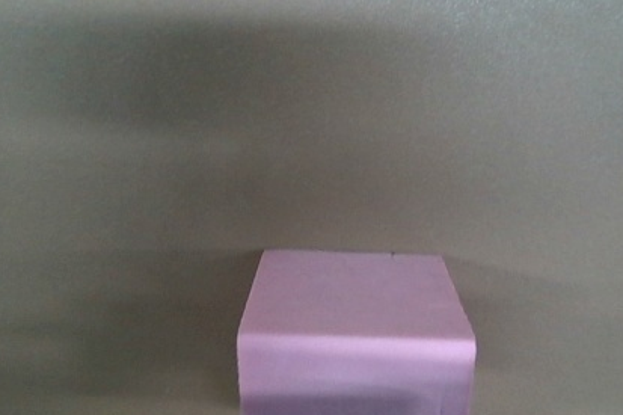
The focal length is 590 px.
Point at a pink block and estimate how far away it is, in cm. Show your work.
Pixel: (356, 343)
Edges: (240, 380), (469, 390)
Apparent size = sqrt((469 - 240)^2 + (390 - 380)^2) = 229 px
True size ≈ 6.1 cm
Distance = focal length * true size / apparent size = 590 * 6.1 / 229 = 15.7 cm
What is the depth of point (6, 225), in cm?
20.6
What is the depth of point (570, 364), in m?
0.213
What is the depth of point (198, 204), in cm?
20.0
